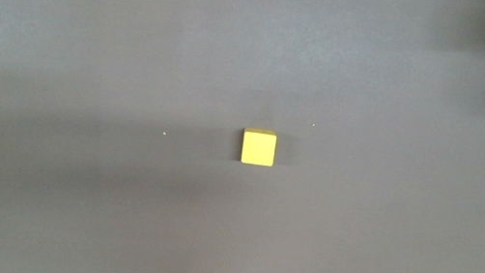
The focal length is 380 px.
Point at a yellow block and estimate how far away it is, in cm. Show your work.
Position in the image: (260, 141)
Edges: (256, 164), (261, 130)
Span in pixels = sqrt((261 - 256)^2 + (164 - 130)^2) = 34 px
True span: about 5.2 cm
Depth = focal length * true span / span in pixels = 380 * 5.2 / 34 = 58.1 cm
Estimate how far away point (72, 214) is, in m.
0.652
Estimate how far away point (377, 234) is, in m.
0.646
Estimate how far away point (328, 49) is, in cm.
58.3
